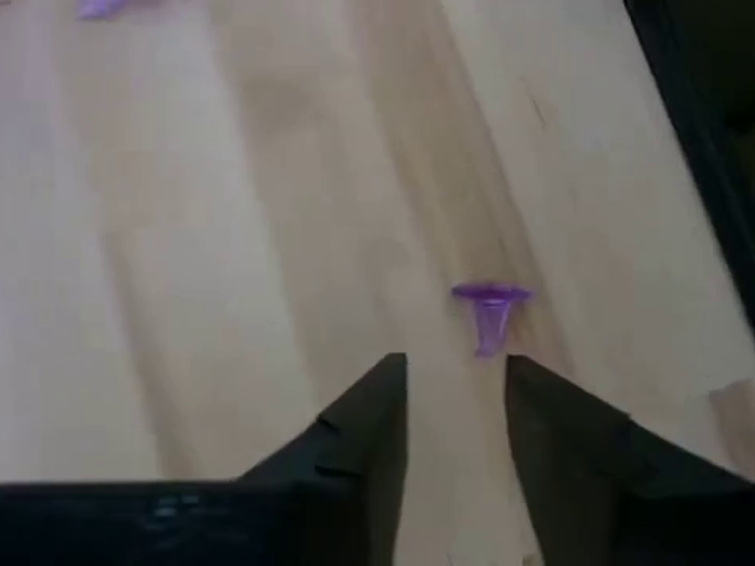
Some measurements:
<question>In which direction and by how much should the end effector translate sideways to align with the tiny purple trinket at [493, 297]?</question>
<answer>The horizontal offset in the image from the tool tip to the tiny purple trinket at [493, 297] is 0.015 m right.</answer>
